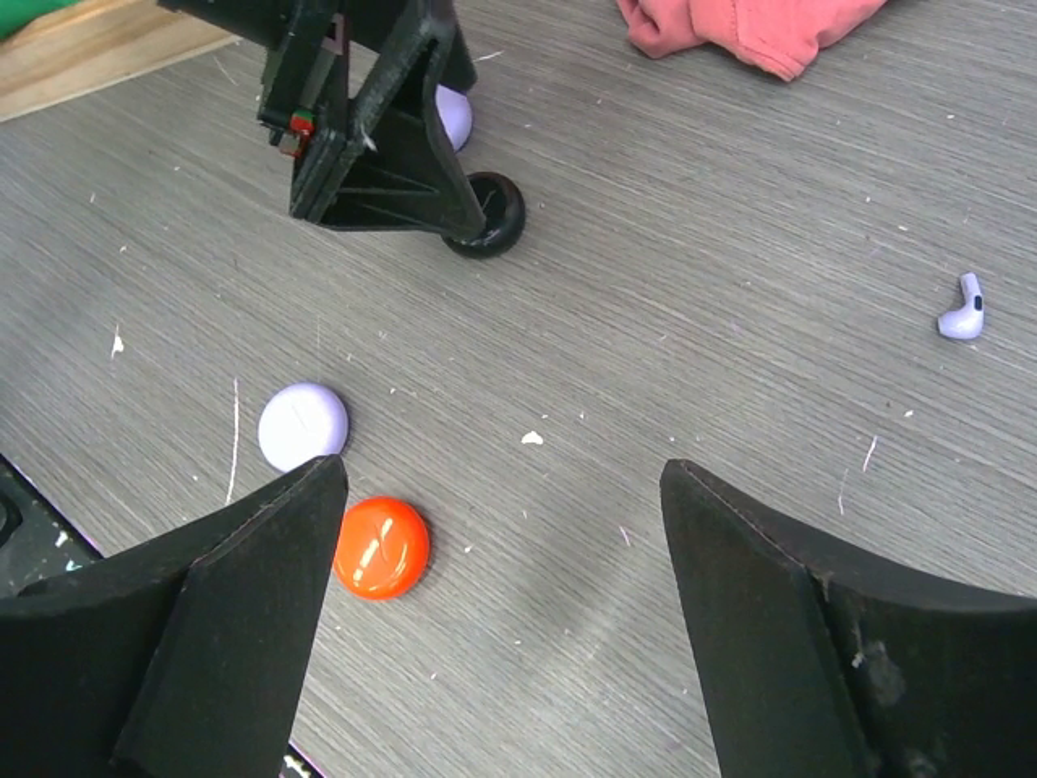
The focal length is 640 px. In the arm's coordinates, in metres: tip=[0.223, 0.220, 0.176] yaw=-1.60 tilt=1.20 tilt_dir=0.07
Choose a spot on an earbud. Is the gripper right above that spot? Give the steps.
Earbud: pixel (960, 324)
Spot straight below the gripper: (589, 539)
Offset right in the image ≈ 0.166 m
Offset up in the image ≈ 0.086 m
Image right, in the arm's axes = (cos(yaw), sin(yaw)) = (cos(-1.60), sin(-1.60)) = (-0.029, -1.000)
Image up, in the arm's axes = (-sin(yaw), cos(yaw)) = (1.000, -0.029)
Move = offset right · image right + offset up · image up = 0.166 · (-0.029, -1.000) + 0.086 · (1.000, -0.029) = (0.081, -0.168) m
New position = tip + move = (0.223, 0.220) + (0.081, -0.168) = (0.304, 0.052) m
Length of the move = √(0.081² + (-0.168)²) = 0.187 m
Lined up (within 0.02 m)? 0.187 ≥ 0.02, so no
